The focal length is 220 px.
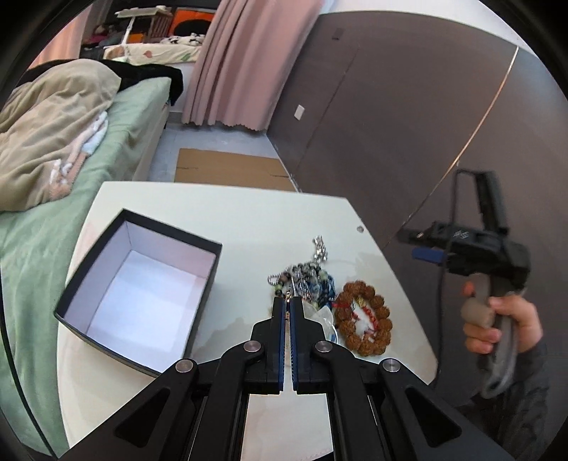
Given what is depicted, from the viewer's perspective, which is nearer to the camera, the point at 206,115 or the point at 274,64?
the point at 274,64

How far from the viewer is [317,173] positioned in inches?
42.25

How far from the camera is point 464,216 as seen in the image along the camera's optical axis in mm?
454

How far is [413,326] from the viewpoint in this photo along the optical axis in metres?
0.262

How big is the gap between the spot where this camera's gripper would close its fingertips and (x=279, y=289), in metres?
0.104

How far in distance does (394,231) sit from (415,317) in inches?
18.78

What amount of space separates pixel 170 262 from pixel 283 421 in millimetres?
184

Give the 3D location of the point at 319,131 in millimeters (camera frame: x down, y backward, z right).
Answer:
(-616, -1046, 182)

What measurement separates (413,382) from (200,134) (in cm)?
166.5

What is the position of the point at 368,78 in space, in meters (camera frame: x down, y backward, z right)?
(-0.742, -0.702, 0.367)

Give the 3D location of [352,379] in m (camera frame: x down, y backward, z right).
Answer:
(0.043, -0.058, 0.021)

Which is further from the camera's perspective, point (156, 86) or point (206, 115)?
point (206, 115)

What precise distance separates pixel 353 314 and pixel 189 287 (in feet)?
0.617

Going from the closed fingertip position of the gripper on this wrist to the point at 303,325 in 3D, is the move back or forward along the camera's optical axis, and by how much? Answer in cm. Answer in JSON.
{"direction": "back", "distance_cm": 3.5}

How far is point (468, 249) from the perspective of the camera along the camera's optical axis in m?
0.165

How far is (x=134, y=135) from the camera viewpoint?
0.420m

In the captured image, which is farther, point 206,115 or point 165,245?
point 206,115

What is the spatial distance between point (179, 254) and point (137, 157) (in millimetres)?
533

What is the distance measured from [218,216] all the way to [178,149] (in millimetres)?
1166

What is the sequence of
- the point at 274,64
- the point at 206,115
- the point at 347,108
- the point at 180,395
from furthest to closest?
the point at 206,115, the point at 274,64, the point at 347,108, the point at 180,395

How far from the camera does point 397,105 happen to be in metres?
0.608

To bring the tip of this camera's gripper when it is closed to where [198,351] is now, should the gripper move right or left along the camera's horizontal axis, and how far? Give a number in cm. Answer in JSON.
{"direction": "left", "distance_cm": 7.5}

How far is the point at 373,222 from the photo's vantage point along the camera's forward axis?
77.1 centimetres

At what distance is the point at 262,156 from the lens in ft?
4.554

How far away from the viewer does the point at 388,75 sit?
1.994 feet

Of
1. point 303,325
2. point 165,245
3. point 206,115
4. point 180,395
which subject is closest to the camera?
point 180,395

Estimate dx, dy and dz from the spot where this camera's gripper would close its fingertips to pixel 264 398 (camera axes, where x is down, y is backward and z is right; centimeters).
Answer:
(9.6, -2.3, -1.8)
